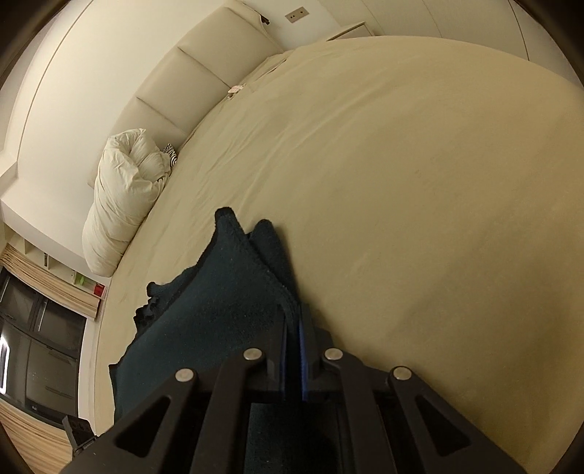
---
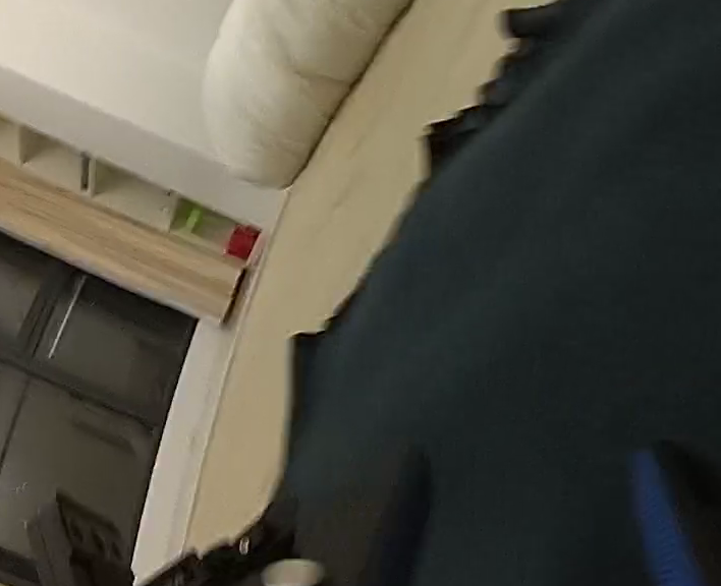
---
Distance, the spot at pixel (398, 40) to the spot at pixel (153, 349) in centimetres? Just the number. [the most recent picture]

250.9

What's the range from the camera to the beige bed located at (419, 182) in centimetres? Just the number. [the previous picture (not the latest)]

11.0

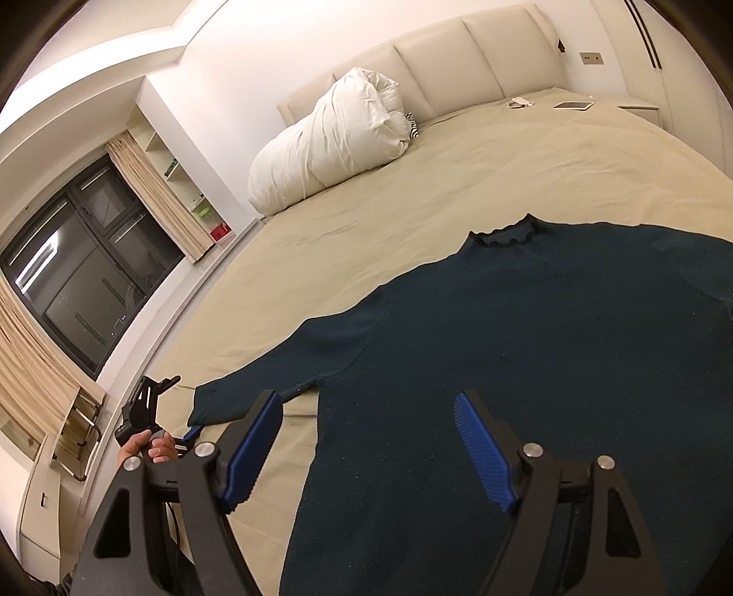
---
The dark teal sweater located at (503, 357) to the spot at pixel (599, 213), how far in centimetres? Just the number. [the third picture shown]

30.9

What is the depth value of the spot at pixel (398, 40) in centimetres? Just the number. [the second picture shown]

99.4

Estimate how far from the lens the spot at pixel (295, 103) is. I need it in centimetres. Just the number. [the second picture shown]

137.8

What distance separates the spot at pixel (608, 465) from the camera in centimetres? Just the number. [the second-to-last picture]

13.3

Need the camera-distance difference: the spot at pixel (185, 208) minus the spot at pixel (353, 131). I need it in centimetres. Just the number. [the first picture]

25.4

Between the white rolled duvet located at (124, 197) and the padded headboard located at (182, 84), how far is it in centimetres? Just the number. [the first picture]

82.3

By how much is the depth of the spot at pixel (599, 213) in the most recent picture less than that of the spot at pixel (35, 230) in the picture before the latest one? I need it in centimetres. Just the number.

253.7

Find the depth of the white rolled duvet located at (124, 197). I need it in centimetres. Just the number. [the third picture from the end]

86.3

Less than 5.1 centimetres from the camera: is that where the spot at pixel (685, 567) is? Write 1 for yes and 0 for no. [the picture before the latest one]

0

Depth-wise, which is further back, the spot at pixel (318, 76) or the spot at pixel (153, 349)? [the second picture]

spot at pixel (153, 349)

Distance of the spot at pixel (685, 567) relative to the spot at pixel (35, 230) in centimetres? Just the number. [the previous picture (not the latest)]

327.0

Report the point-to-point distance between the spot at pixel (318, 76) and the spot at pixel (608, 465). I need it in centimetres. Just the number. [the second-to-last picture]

128.4

